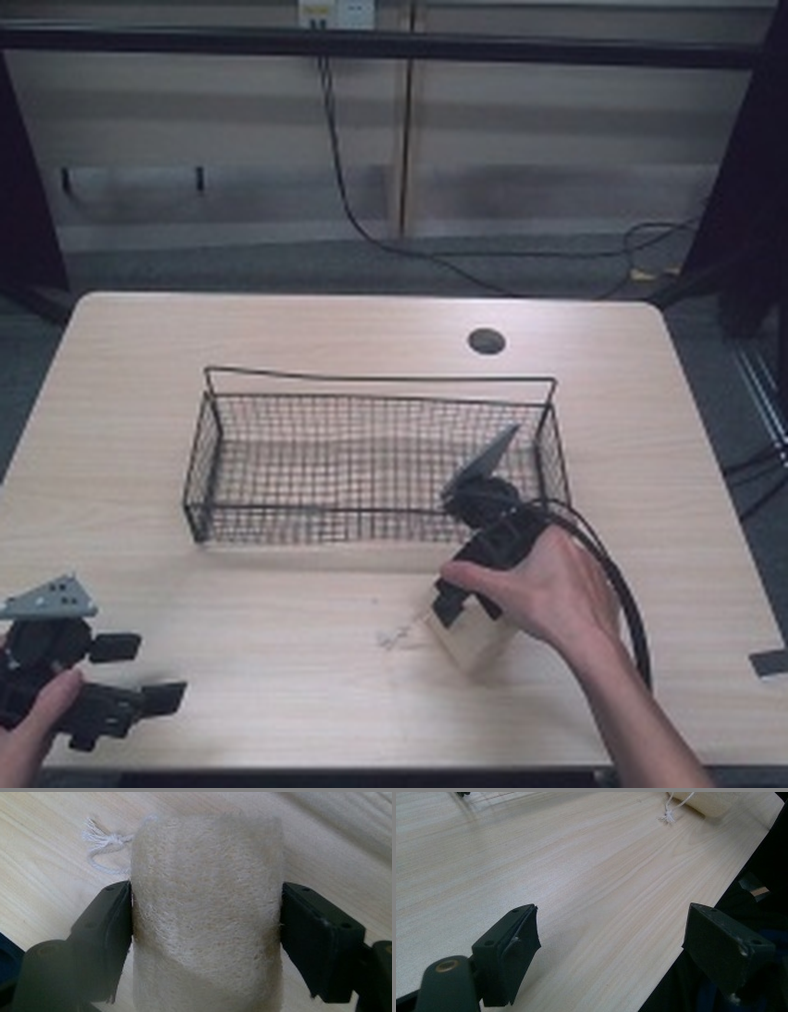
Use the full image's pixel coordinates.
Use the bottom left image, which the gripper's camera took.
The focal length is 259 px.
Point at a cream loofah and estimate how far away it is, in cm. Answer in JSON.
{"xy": [205, 919], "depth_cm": 7.9}
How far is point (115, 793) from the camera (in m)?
0.142
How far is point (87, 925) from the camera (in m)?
0.073
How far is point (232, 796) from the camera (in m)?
0.126
